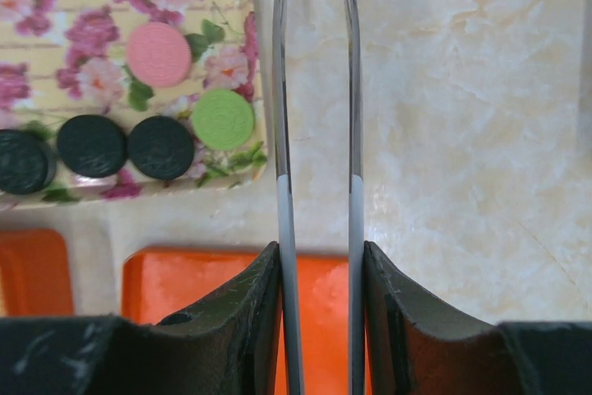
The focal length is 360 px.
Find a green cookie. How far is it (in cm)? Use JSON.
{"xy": [222, 117], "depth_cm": 26.1}
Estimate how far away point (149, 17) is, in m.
0.252
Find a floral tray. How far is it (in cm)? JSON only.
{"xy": [59, 77], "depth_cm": 25.1}
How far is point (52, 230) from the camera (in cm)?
26.7
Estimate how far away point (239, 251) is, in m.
0.287
